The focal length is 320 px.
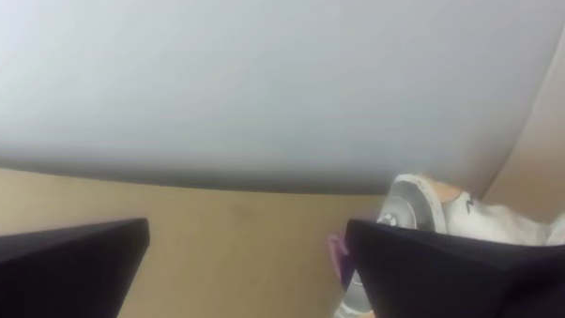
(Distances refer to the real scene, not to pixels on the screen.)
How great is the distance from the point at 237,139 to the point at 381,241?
1.594 feet

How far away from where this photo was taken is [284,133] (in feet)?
1.836

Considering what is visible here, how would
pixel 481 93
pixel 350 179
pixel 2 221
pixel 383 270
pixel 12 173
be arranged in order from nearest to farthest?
pixel 383 270
pixel 2 221
pixel 12 173
pixel 481 93
pixel 350 179

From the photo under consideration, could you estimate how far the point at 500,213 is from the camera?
265mm

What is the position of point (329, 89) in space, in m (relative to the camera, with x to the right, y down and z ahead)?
(0.077, -0.110, 0.506)

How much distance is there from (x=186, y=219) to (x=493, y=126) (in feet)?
2.050

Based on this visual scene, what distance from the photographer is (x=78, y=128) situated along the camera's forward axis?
516 mm

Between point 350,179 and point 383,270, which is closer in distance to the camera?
point 383,270

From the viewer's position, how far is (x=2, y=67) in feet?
1.354

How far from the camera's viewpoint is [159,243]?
15.68 inches

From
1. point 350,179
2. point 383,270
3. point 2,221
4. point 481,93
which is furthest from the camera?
point 350,179

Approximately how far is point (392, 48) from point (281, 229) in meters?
0.320

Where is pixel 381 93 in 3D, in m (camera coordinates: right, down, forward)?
(0.167, -0.108, 0.515)

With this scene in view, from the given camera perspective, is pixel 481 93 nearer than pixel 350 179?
Yes

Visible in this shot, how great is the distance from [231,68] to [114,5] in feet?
0.673

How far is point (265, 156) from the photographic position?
0.590 m

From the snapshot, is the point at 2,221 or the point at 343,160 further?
the point at 343,160

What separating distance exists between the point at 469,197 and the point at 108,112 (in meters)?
0.550

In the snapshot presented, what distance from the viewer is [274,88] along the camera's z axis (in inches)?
19.60

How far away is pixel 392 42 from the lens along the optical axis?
17.95 inches

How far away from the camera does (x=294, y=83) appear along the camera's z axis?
0.494m

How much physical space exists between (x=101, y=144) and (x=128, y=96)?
0.439ft

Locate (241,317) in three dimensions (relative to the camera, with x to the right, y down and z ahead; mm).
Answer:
(-44, 185, 340)
